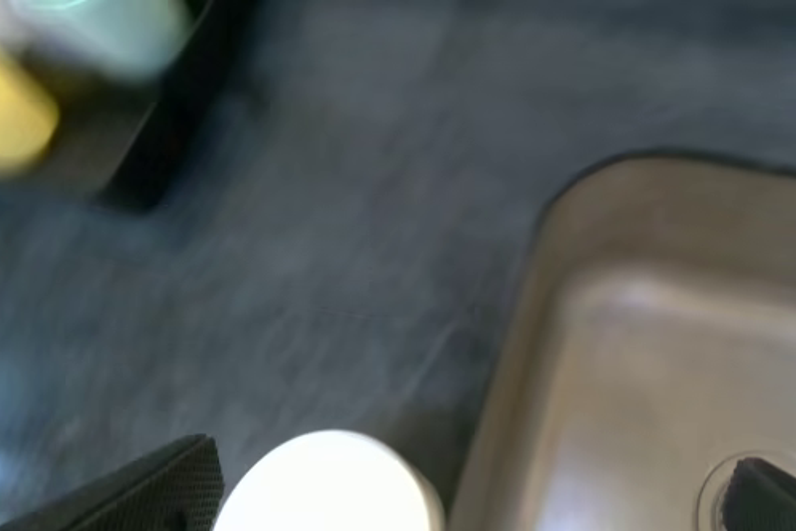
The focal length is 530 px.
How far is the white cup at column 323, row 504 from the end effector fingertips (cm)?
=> Distance is 11.5 cm.
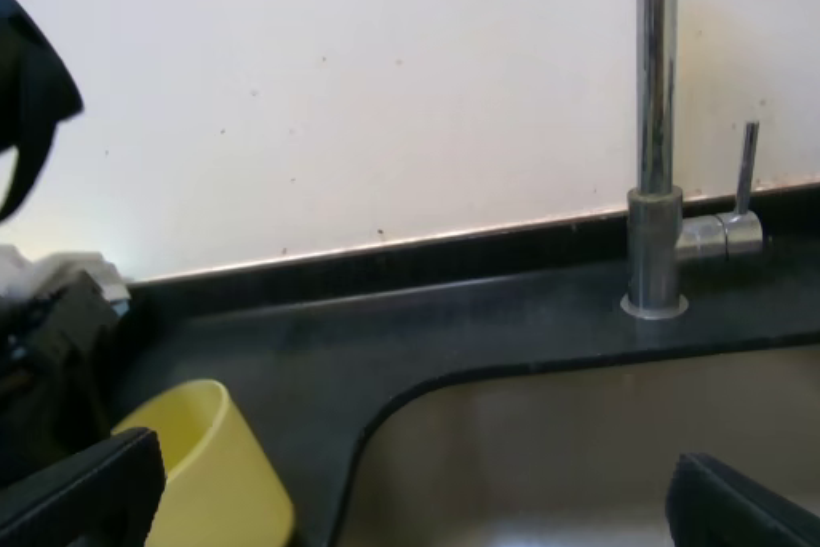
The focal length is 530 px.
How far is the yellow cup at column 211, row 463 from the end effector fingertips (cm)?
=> Distance is 17.4 cm.
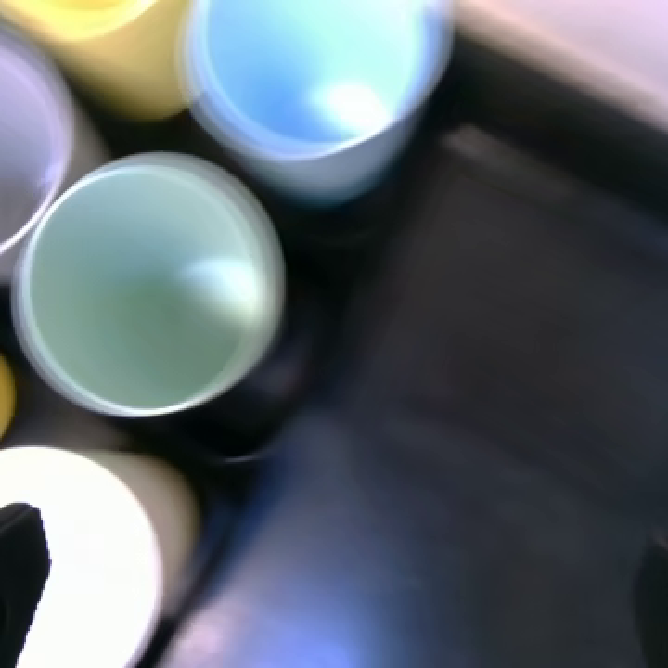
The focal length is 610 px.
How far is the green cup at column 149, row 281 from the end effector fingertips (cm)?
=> Distance is 16.8 cm.
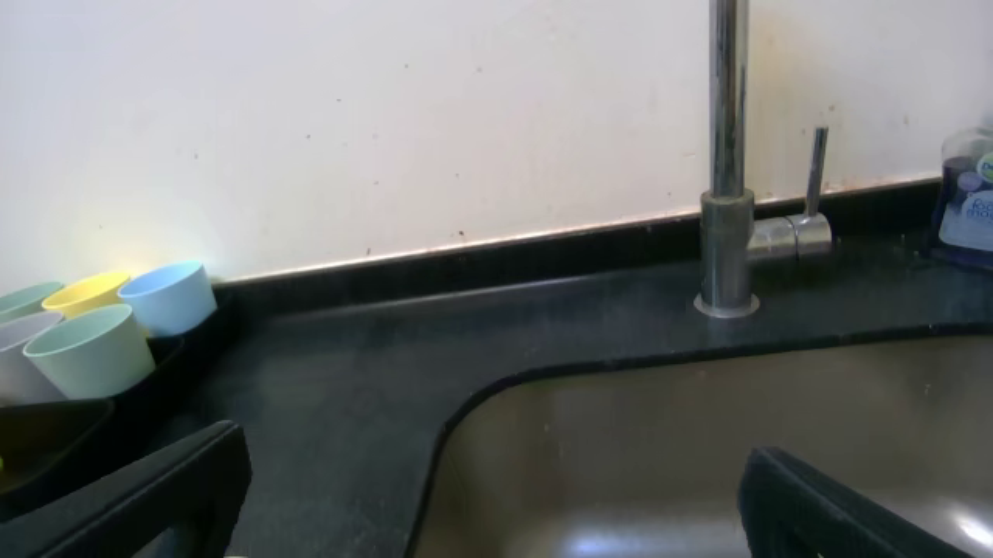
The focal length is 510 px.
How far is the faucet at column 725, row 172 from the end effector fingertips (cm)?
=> Distance is 33.8 cm.
